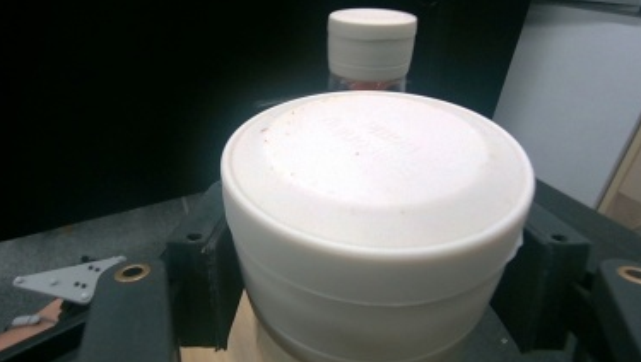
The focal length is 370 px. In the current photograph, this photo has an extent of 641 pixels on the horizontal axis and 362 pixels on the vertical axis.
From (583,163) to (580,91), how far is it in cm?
27.4

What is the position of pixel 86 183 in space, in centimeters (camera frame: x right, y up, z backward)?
(-89.3, -1.0, -142.0)

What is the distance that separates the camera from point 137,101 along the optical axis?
1312 mm

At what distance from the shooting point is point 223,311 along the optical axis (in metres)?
0.077

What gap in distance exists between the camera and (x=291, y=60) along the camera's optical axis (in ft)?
4.628

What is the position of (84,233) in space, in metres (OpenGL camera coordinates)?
(-1.093, -0.242, -1.728)

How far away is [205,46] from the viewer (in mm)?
1289

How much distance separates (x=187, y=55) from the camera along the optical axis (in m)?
1.287

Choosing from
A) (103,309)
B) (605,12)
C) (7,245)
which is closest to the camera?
(103,309)

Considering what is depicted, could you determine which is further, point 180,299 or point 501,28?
point 501,28

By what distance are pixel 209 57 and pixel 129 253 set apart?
916 mm

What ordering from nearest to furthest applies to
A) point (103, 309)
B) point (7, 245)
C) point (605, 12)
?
1. point (103, 309)
2. point (605, 12)
3. point (7, 245)

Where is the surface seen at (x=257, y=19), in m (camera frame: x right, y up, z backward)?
(-0.222, 0.569, -1.296)

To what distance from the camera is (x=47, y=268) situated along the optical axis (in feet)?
5.039

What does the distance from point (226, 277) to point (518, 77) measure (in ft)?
5.842

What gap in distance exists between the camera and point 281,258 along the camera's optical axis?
0.180ft

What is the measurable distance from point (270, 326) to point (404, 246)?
34mm

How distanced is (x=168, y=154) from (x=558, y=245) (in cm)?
153.3

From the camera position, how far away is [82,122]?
1291 millimetres

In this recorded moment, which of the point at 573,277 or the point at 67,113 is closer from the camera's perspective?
the point at 573,277

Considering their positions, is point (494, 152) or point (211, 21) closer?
point (494, 152)

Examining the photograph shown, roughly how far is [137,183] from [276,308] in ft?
5.287

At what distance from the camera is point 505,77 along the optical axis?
155.0cm
